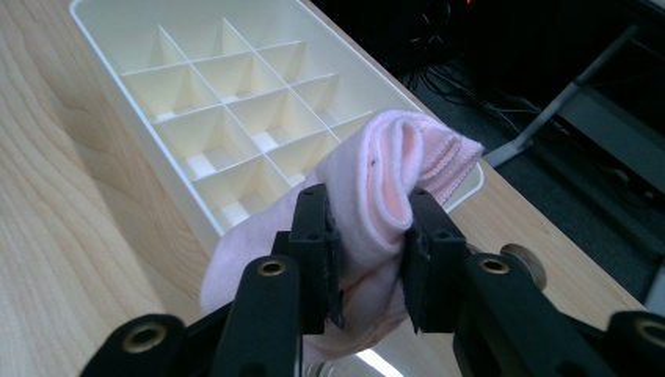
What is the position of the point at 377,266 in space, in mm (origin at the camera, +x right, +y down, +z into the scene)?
(11, 19, 85)

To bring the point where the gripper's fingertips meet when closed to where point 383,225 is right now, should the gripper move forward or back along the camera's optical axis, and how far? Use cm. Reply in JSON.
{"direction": "back", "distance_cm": 3.2}

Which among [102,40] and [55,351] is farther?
[102,40]

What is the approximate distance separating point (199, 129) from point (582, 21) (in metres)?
1.614

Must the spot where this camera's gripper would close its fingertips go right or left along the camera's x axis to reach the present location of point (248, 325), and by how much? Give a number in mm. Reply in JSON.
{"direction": "left", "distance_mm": 22}

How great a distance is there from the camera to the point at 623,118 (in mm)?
1200

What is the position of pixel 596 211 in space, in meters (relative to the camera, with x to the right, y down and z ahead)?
(1.090, 0.095, 1.393)

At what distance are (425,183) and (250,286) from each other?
0.059 meters

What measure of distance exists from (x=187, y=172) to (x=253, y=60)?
126 millimetres

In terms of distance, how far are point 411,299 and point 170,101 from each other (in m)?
0.292

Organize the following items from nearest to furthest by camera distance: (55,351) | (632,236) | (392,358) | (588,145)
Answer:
(55,351) < (392,358) < (632,236) < (588,145)

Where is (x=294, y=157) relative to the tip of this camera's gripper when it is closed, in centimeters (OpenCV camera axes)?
(-4.0, -3.2, 16.9)

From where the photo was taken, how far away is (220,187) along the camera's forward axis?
24.3cm

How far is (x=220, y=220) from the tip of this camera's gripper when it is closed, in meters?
0.174

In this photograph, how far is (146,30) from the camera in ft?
0.976

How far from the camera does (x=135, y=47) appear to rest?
0.985ft

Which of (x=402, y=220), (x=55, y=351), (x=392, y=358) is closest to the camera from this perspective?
(x=402, y=220)

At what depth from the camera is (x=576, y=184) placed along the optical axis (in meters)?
1.469

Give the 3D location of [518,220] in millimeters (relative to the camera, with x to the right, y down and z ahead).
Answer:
(194, 34, 352)

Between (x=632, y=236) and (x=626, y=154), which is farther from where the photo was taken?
(x=632, y=236)

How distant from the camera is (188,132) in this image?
26.5cm

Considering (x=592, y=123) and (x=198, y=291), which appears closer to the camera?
(x=198, y=291)

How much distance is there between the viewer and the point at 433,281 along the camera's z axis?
0.071 metres

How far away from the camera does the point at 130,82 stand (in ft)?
0.875

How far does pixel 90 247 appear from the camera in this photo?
0.739 ft

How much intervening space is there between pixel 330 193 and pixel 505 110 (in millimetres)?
1792

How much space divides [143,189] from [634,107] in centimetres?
159.3
